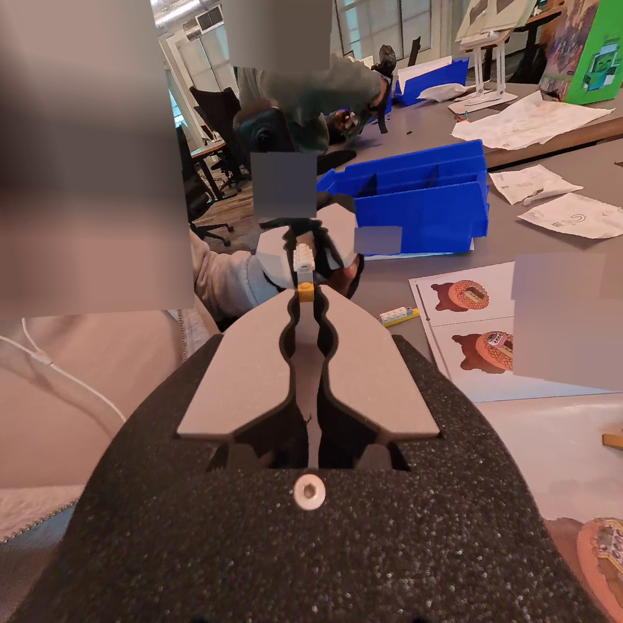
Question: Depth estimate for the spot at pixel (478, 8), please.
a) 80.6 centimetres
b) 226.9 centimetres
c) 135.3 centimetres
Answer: a

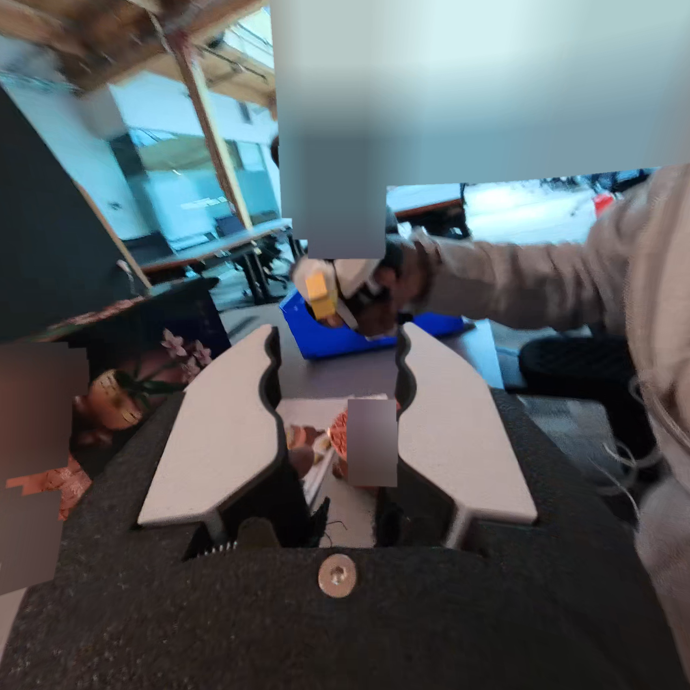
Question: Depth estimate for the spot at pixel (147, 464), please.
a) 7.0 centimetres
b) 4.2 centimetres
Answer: a

